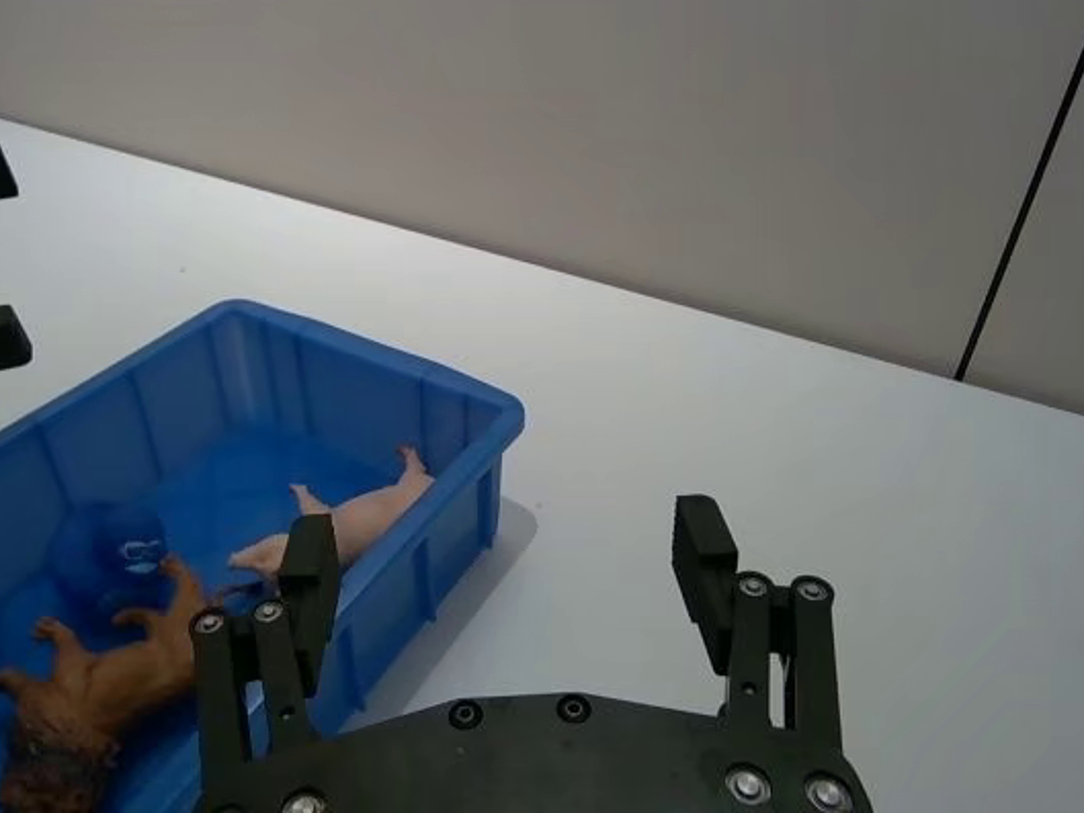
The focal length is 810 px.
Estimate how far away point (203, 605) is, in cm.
31.8
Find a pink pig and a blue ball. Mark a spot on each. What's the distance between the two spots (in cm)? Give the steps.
Pink pig: pixel (365, 517), depth ≈ 34.4 cm
Blue ball: pixel (109, 547), depth ≈ 32.3 cm
Difference across the image ≈ 10.1 cm
Depth difference = 34.4 − 32.3 = 2.1 cm
Straight-line distance = √(difference across the image² + depth difference²) = √(10.1² + 2.1²) = 10.3 cm
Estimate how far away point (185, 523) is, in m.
0.377
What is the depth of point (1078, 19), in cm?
37.8
